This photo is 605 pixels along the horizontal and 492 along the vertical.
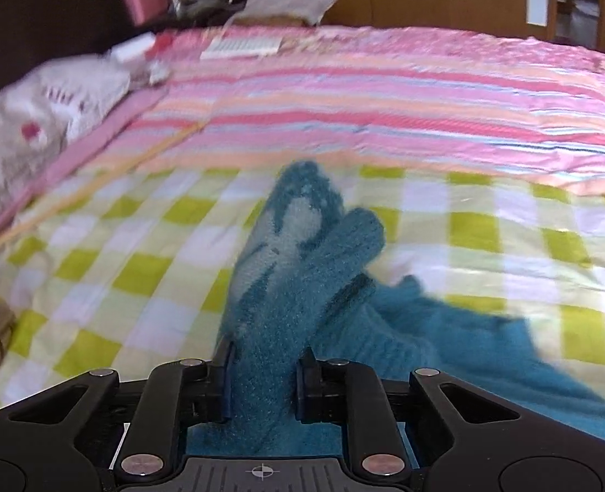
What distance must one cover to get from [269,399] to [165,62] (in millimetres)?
1108

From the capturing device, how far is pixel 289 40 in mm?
1038

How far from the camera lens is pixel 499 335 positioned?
306 millimetres

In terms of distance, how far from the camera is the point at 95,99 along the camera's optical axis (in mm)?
710

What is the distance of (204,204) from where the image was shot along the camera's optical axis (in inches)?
20.00

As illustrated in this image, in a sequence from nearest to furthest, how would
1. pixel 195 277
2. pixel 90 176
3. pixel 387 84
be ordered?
pixel 195 277
pixel 90 176
pixel 387 84

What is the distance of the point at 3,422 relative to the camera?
0.055 m

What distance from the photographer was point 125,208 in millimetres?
529

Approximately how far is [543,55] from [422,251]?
31.05 inches

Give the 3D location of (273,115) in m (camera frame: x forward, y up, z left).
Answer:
(0.695, 0.229, 0.049)

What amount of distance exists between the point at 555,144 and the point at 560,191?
0.124 meters

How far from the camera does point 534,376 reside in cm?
27.2

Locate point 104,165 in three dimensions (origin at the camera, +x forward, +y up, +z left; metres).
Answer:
(0.656, 0.144, 0.346)

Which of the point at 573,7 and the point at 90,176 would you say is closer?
the point at 90,176

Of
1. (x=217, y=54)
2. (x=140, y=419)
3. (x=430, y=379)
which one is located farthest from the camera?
(x=217, y=54)

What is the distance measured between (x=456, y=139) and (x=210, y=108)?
0.470m

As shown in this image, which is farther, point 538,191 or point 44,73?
point 44,73

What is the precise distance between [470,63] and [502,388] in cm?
72.8

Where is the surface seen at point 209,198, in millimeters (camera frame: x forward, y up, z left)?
(519, 62, 120)

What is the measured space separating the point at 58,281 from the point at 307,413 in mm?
445

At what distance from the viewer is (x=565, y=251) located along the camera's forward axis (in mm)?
376

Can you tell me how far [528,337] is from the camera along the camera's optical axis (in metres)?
0.300

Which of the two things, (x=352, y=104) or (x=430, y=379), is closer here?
(x=430, y=379)
